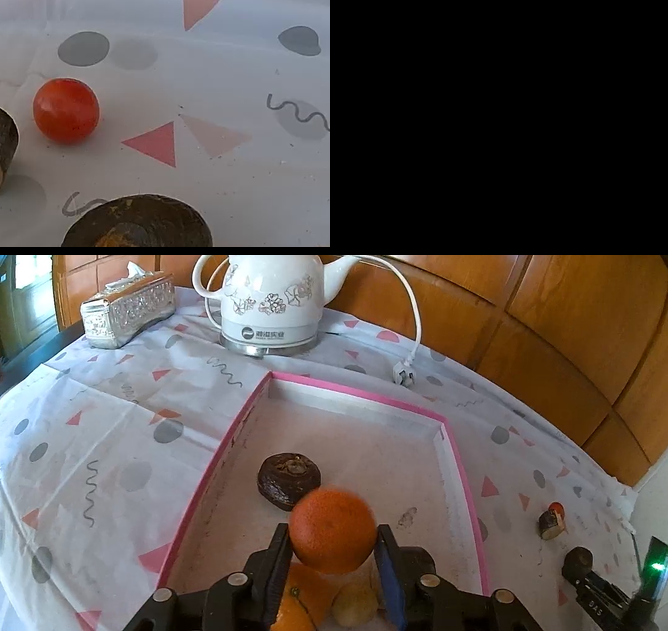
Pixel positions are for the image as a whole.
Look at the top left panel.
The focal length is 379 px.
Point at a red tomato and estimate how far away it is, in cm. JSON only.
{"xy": [65, 111], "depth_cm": 15.7}
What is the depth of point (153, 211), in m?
0.114
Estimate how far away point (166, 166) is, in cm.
16.0
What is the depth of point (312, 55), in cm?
21.5
